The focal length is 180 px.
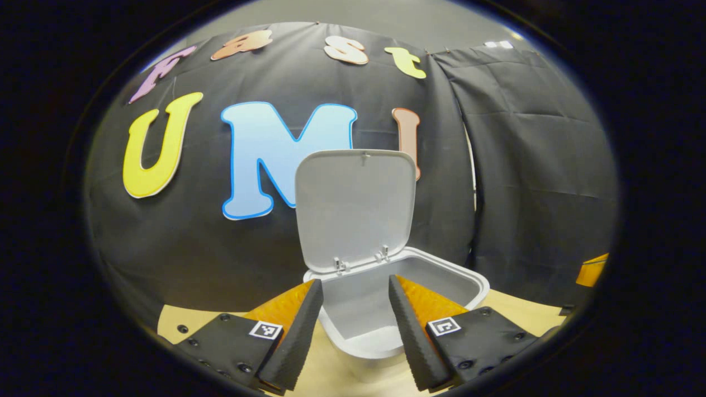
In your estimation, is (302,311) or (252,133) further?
(252,133)

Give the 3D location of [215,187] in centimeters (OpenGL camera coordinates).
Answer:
(-35.0, 3.6, -35.7)

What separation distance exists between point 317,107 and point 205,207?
1.503 ft

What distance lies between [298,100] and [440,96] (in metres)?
0.758

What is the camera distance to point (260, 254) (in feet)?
1.338

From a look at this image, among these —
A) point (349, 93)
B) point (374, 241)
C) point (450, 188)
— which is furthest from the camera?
point (450, 188)

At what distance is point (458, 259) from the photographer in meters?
0.676

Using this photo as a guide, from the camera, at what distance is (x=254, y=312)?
0.253 ft

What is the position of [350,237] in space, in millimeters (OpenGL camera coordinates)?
(-5, -73, -284)

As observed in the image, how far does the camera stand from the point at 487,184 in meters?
0.587

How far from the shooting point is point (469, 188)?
0.663m

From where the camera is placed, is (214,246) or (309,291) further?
(214,246)

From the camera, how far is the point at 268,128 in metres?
0.411

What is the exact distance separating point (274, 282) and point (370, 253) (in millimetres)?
327

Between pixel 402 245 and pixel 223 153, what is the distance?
49.5cm

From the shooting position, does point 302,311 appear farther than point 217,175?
No

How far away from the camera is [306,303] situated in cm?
9.9

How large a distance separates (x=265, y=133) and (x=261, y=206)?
221mm

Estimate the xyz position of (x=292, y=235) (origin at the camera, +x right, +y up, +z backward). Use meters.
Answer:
(-0.164, -0.113, -0.452)

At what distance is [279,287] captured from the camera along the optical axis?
432mm

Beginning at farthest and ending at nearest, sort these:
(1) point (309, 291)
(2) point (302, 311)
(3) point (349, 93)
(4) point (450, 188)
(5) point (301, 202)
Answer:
(4) point (450, 188) > (3) point (349, 93) > (5) point (301, 202) > (1) point (309, 291) > (2) point (302, 311)

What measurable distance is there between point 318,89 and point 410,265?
0.624 m

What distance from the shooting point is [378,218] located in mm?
296
